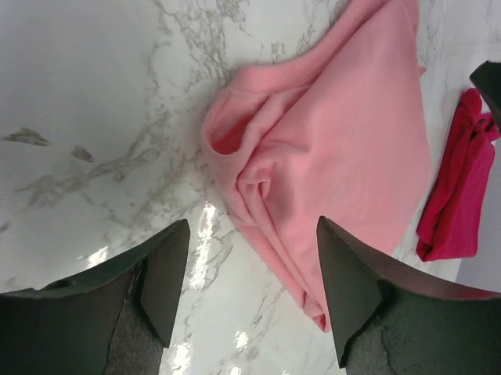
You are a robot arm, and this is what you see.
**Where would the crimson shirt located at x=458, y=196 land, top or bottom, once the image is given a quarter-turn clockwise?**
bottom

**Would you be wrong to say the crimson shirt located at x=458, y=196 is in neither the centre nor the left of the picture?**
no

